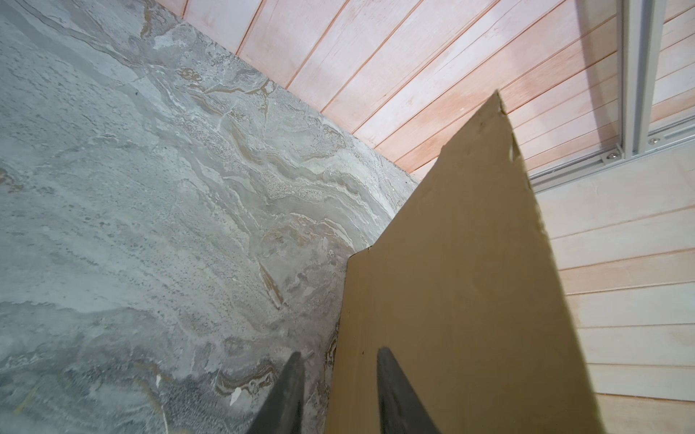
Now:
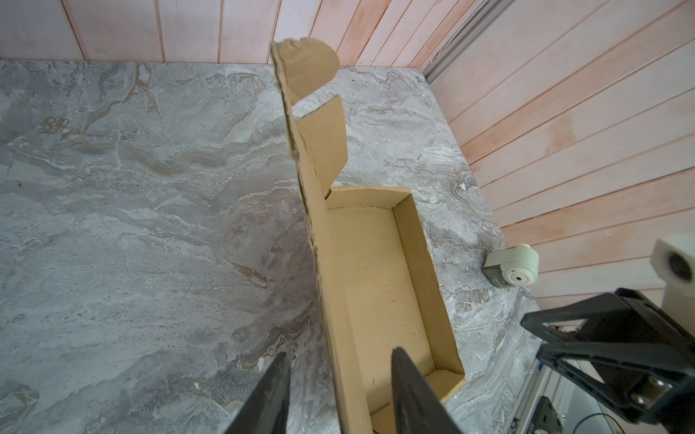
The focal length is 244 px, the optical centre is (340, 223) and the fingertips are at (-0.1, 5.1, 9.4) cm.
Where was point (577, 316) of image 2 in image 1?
out of view
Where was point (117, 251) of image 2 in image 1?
[173, 190]
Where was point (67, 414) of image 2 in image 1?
[3, 325]
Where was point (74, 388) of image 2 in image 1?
[35, 297]
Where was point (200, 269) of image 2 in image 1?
[231, 252]
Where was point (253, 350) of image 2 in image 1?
[235, 374]
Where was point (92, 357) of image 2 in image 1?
[79, 274]
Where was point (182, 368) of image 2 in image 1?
[156, 347]
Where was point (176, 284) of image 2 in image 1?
[203, 252]
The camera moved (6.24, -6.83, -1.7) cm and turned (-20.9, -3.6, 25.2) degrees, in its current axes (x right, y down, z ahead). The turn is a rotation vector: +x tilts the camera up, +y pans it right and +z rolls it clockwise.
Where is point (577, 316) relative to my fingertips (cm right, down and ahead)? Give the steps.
Same point in image 1: out of view, so can't triangulate
Estimated depth ≈ 21.6 cm
Right of the camera ≈ 21.1 cm
Down from the camera ≈ 7.7 cm
From the fingertips = (right, down, depth) - fingertips = (21.1, 7.7, 21.6) - (-0.1, 5.1, 9.4) = (21.2, 2.6, 12.2) cm
Between the fingers? no
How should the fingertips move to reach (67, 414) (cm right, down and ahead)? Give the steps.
Same point in image 1: (3, 325)
Lens distortion: small, but non-square pixels can throw off triangulation
Estimated depth ≈ 19.6 cm
Right of the camera ≈ -22.1 cm
Down from the camera ≈ 14.4 cm
From the fingertips = (right, down, depth) - fingertips = (-22.1, 14.4, 19.6) - (-0.1, 5.1, 9.4) = (-22.0, 9.3, 10.2) cm
Between the fingers? no
